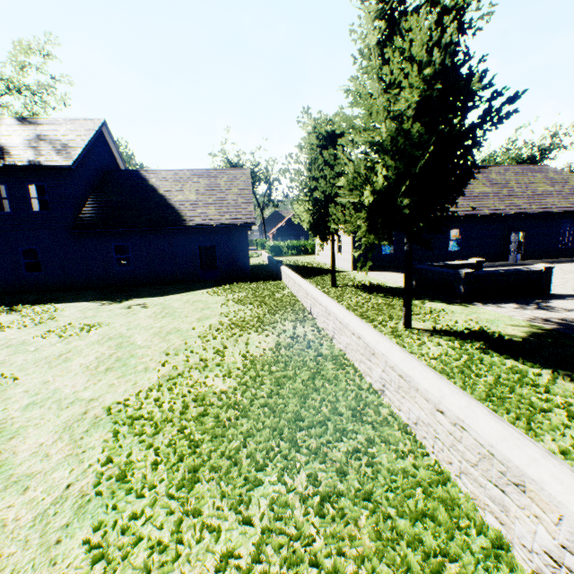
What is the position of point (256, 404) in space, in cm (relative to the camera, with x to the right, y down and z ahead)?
(-44, 175, 425)

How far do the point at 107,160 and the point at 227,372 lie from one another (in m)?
23.1

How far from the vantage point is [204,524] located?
2529mm

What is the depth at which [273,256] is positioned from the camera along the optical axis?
3750cm

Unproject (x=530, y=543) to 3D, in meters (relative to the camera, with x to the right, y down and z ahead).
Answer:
(1.76, 1.85, 2.07)

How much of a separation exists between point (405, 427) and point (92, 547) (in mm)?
3411

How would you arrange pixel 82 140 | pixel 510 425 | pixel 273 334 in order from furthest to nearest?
1. pixel 82 140
2. pixel 273 334
3. pixel 510 425

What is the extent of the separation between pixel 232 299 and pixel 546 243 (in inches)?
935

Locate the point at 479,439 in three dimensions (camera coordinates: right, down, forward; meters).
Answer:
(1.64, 1.30, 2.45)

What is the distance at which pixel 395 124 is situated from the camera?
602 centimetres

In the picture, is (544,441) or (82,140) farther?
(82,140)

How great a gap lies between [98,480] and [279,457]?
196 centimetres

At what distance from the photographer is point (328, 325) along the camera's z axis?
713 cm

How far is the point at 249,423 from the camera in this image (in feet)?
12.8

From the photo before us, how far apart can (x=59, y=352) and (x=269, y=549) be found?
6.99 meters

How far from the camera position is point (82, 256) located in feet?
56.1

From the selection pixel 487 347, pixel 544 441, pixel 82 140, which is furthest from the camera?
pixel 82 140

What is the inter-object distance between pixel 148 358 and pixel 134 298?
8.15 m

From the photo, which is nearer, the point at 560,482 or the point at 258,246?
the point at 560,482

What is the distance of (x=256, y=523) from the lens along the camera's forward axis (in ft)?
8.37

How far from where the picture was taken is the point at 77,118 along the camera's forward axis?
2019 centimetres

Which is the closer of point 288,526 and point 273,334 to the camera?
point 288,526

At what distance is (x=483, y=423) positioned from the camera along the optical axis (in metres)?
2.50
